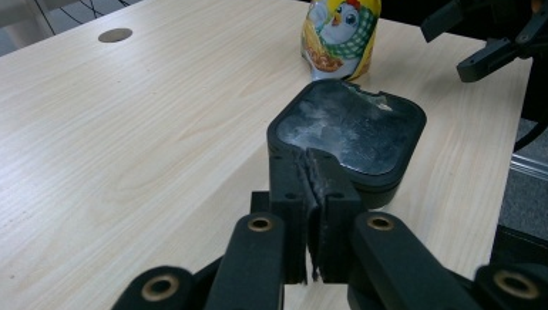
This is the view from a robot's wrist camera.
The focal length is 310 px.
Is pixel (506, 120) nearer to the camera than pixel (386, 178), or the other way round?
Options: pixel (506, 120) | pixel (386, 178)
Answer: pixel (386, 178)
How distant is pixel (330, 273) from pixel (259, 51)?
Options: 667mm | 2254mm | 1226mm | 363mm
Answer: 363mm
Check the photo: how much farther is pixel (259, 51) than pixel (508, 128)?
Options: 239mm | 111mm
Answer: 111mm
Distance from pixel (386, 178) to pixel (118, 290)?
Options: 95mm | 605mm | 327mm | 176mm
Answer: 176mm
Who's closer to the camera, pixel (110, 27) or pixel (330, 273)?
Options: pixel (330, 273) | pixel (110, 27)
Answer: pixel (330, 273)
